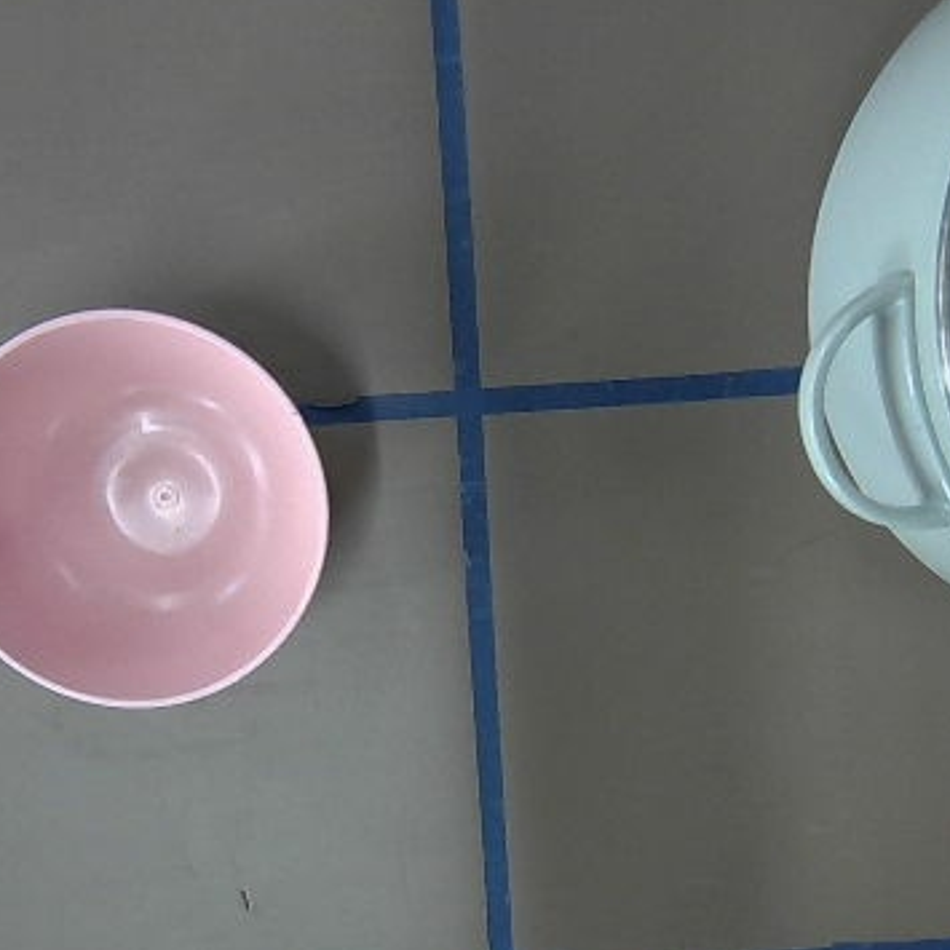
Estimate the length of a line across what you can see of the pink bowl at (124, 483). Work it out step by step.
Physical size ≈ 13.3 cm
Edges: (125, 311), (125, 705)
Size in pixels = 705 - 311 = 394 px
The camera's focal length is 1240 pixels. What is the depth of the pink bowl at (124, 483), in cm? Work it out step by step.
Distance from the camera = focal length · physical size / size in pixels = 1240 · 13.3 / 394 = 41.9 cm
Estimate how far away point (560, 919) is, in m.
0.508
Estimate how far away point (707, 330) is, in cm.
46.3
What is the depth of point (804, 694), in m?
0.492
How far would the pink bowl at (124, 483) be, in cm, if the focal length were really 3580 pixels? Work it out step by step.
Distance from the camera = focal length · physical size / size in pixels = 3580 · 13.3 / 394 = 120.8 cm
